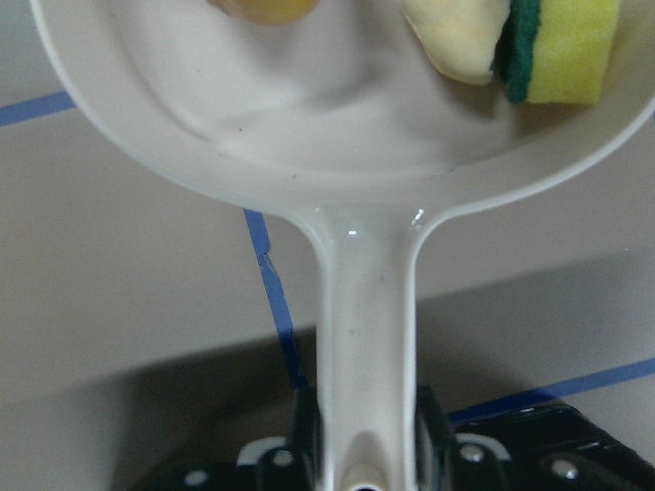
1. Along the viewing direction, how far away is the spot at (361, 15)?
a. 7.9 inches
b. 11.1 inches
a. 7.9 inches
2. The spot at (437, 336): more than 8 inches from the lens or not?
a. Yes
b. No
a. Yes
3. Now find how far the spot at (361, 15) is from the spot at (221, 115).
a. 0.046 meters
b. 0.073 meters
b. 0.073 meters
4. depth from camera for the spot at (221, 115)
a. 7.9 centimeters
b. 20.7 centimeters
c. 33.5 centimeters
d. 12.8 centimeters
b. 20.7 centimeters
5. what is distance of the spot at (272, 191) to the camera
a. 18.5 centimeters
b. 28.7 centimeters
a. 18.5 centimeters
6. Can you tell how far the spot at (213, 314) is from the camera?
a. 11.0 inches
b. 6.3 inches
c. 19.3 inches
a. 11.0 inches
